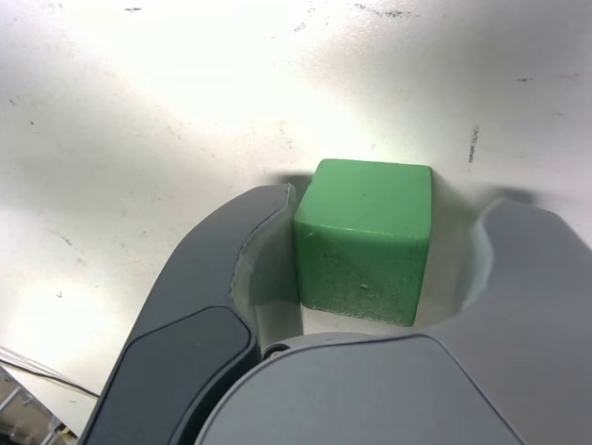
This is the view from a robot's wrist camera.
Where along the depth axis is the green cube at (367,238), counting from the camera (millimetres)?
approx. 104 millimetres
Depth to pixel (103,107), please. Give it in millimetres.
approx. 153 millimetres
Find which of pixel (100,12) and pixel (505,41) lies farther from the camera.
pixel (100,12)
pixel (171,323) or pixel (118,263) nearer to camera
pixel (171,323)
